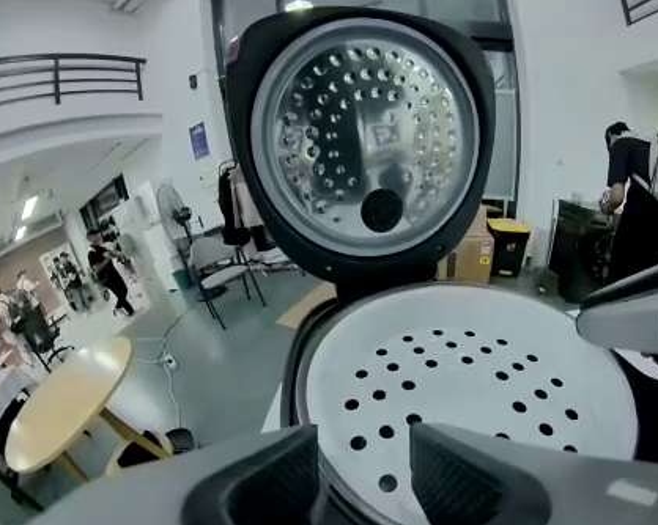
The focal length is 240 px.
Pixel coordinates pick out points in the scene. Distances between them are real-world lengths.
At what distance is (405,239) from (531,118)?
9.112 ft

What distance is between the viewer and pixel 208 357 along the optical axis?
1.70 m

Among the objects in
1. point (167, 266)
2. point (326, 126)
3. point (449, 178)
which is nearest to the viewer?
point (326, 126)

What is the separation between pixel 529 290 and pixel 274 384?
2.34m

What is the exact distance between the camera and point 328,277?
25.1 centimetres

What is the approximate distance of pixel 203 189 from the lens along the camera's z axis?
3.21 meters

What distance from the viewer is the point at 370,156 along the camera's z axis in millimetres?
226

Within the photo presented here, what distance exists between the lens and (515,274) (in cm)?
201.8

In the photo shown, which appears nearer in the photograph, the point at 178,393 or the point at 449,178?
the point at 449,178

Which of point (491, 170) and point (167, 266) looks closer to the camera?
point (491, 170)

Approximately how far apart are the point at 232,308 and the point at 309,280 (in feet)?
2.91

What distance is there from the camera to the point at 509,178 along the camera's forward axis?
2260 millimetres

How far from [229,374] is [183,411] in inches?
15.19

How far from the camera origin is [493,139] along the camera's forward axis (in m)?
0.22

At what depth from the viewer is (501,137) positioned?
214.6 centimetres

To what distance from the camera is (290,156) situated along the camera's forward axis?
0.21m

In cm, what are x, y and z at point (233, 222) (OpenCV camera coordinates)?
(-113.8, -50.0, 285.2)

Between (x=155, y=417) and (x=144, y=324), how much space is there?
1787mm

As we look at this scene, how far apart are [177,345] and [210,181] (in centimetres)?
218.2

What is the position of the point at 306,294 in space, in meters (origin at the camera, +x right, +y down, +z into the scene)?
(-0.233, 0.319, 2.383)

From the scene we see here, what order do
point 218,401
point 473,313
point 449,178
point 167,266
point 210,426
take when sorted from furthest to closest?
1. point 167,266
2. point 218,401
3. point 210,426
4. point 449,178
5. point 473,313

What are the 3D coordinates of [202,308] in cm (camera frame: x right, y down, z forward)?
(-146.5, 48.5, 258.2)

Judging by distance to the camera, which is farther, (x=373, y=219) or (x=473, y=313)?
(x=373, y=219)
